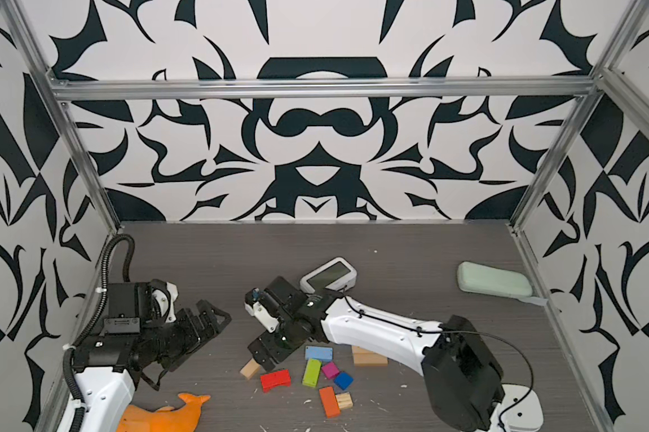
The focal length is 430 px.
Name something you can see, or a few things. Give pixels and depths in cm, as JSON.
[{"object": "pale green case", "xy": [472, 277], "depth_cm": 108.7}, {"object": "orange block", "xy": [331, 408], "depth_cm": 88.2}, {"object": "lime green block", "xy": [312, 372], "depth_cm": 93.2}, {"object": "blue cube block", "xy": [343, 379], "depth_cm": 93.0}, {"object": "red block", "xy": [274, 379], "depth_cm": 90.4}]
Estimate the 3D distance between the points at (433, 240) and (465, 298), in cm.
23.6
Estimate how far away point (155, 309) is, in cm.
68.1
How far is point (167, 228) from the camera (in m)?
1.276
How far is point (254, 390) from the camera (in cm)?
91.6
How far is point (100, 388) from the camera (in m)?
0.504
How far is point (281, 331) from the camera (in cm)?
79.3
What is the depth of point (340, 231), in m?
1.266
